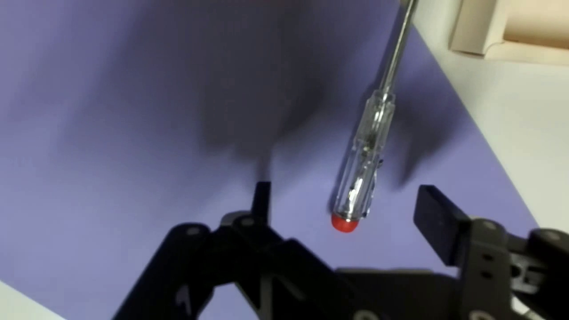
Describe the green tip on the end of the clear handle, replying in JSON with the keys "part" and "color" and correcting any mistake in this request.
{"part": "tip of the clear handle", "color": "red, not green"}
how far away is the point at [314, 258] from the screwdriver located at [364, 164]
The distance of the screwdriver located at [364, 164] from the point at [314, 258] is about 87 millimeters.
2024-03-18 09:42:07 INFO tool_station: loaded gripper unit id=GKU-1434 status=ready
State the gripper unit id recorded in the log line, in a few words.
GKU-1434
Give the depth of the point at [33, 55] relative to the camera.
The point at [33, 55] sits 143 millimeters from the camera.
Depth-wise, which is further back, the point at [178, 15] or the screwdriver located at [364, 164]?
For the point at [178, 15] versus the screwdriver located at [364, 164], the deeper object is the screwdriver located at [364, 164].
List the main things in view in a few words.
Screwdriver, purple sheet, black gripper, pale box
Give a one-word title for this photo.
Screwdriver
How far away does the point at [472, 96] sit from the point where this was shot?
The camera sees the point at [472, 96] at a depth of 168 millimeters.
